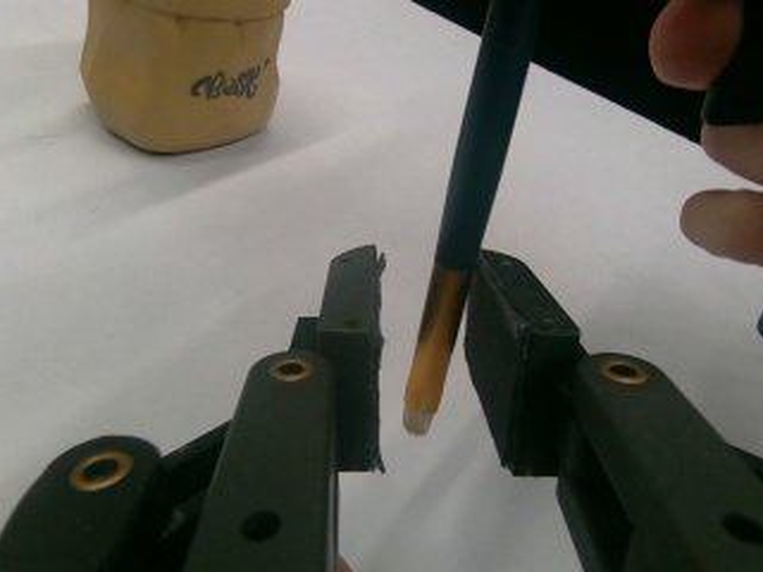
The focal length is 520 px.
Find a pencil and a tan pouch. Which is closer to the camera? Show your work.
Pencil: pixel (504, 53), depth ~ 7.4 cm
Tan pouch: pixel (180, 77), depth ~ 20.0 cm
Comparison: 7.4 < 20.0
Closer: pencil
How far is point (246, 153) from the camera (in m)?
0.24
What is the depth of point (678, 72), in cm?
10.3
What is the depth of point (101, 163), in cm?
21.1
